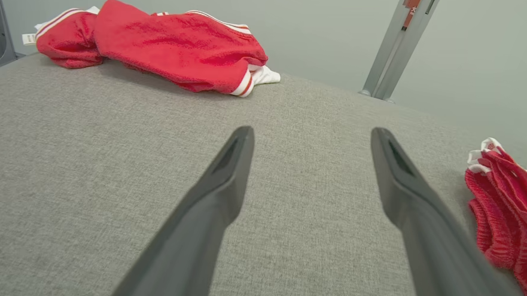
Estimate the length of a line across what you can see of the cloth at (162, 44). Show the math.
Physical size ≈ 25.9 cm
Edge pixels: (45, 22), (265, 64)
Apparent size = √((265 - 45)² + (64 - 22)²) = 224 px
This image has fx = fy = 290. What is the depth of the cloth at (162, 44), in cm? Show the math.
Depth = focal length · physical size / apparent size = 290 · 25.9 / 224 = 33.5 cm
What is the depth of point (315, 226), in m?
0.23
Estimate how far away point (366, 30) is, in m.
0.70
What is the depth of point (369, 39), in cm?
70.8
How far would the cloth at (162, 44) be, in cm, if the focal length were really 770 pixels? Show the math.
Depth = focal length · physical size / apparent size = 770 · 25.9 / 224 = 89.0 cm
